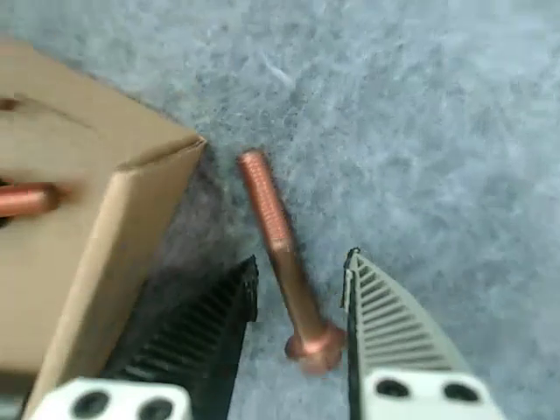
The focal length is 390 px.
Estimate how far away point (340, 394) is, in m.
0.166
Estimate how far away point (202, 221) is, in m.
0.156
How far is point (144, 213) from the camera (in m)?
0.117
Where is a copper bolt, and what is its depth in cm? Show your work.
Position in the image: (272, 220)
Edge pixels: (246, 191), (328, 370)
Size in the image = sqrt((328 - 246)^2 + (370 - 191)^2) = 197 px
True size: about 7.5 cm
Distance from the camera = focal length * true size / size in the image = 390 * 7.5 / 197 = 14.8 cm
